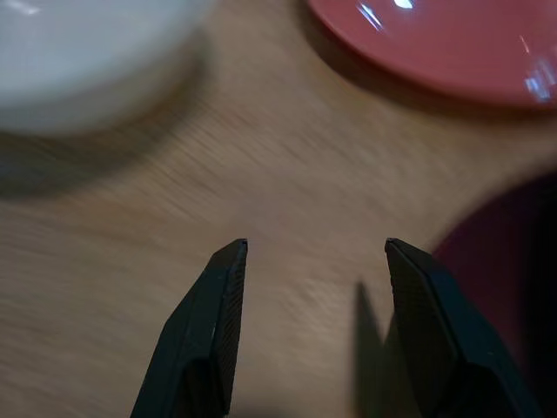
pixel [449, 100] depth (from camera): 182 mm
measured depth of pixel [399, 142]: 168 mm
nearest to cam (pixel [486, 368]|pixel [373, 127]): pixel [486, 368]
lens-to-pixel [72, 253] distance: 140 mm
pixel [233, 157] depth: 164 mm
